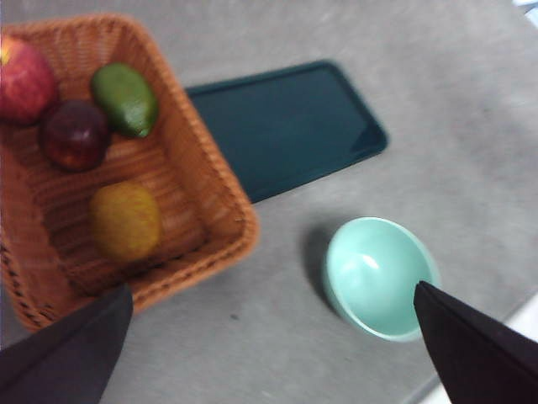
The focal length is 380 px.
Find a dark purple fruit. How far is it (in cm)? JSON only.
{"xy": [76, 136], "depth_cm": 33.4}
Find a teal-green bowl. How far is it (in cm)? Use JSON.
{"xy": [376, 264], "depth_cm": 43.7}
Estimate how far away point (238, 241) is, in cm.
33.7
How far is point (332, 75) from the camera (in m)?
0.555
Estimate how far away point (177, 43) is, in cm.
49.8
